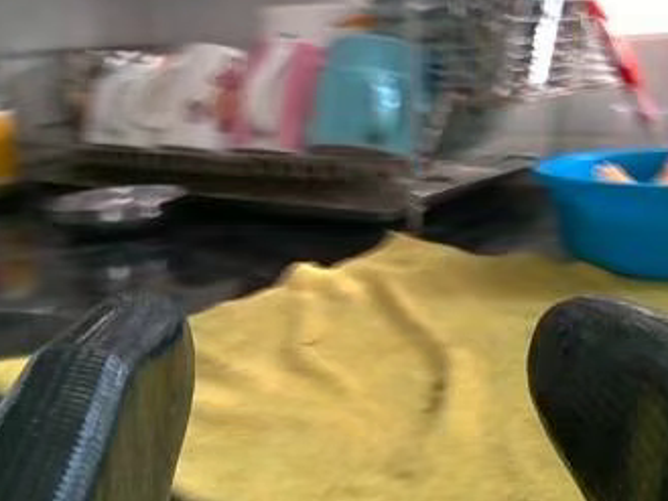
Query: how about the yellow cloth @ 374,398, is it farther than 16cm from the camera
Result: yes
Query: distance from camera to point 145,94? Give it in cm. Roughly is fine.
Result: Looks like 71cm.
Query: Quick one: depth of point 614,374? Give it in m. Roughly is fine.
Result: It's 0.08m away.
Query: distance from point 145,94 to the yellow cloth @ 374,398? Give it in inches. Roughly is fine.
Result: roughly 19in
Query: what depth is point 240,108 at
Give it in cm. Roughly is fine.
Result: I'd estimate 63cm.
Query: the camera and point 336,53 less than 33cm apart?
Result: no
